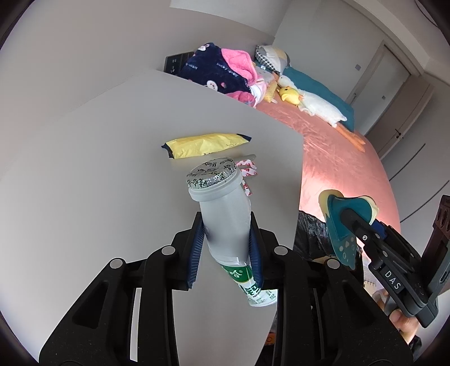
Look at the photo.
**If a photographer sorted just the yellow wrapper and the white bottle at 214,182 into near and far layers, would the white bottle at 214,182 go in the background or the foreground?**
the foreground

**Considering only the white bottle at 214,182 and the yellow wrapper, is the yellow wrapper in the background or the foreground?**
the background

